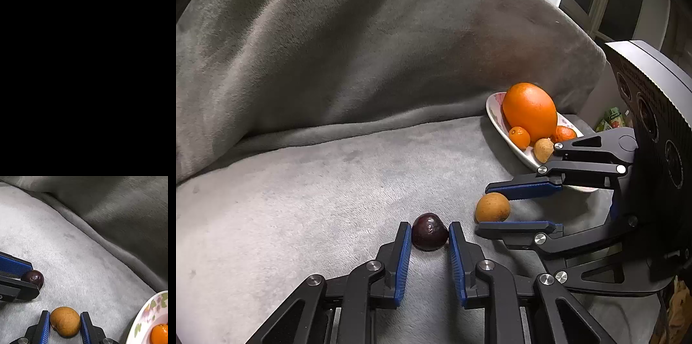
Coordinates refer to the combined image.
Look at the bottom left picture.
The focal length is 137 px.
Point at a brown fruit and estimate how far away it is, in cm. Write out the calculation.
Position in the image: (65, 324)
Endpoints: (55, 309), (77, 334)
Apparent size = sqrt((77 - 55)^2 + (334 - 309)^2) = 33 px
Actual size ≈ 2.8 cm
Distance = focal length * actual size / apparent size = 137 * 2.8 / 33 = 11.6 cm
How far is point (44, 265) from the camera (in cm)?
15.6
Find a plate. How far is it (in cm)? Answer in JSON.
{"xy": [148, 313], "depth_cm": 11.5}
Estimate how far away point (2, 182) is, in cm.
27.1
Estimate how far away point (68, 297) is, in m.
0.140
